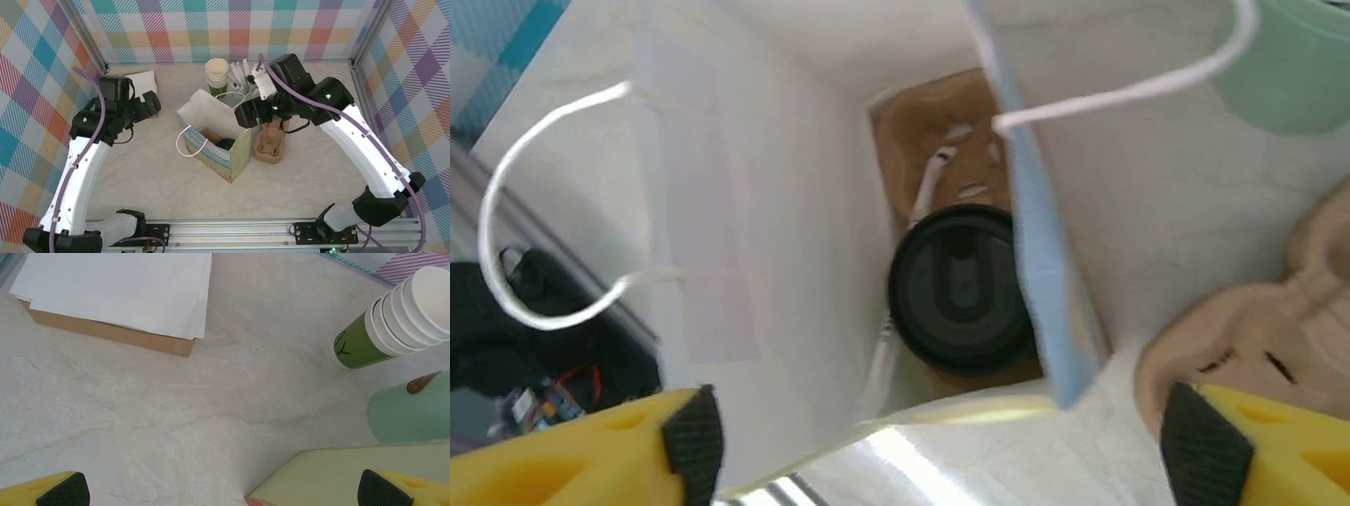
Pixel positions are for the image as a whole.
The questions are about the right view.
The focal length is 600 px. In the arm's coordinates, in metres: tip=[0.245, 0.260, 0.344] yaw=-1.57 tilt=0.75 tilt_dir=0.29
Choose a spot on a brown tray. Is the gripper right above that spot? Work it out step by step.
Brown tray: pixel (926, 129)
Spot straight below the gripper: (1006, 389)
Offset right in the image ≈ -0.092 m
Offset up in the image ≈ 0.170 m
Image right, in the arm's axes = (cos(yaw), sin(yaw)) = (cos(-1.57), sin(-1.57)) = (0.001, -1.000)
Image up, in the arm's axes = (-sin(yaw), cos(yaw)) = (1.000, 0.001)
Move = offset right × image right + offset up × image up = -0.092 × (0.001, -1.000) + 0.170 × (1.000, 0.001) = (0.170, 0.092) m
Goal = tip + move = (0.245, 0.260) + (0.170, 0.092) = (0.415, 0.352) m
Length of the move = √(0.170² + 0.092²) = 0.193 m
Lined up (within 0.02 m)? 0.193 ≥ 0.02, so no
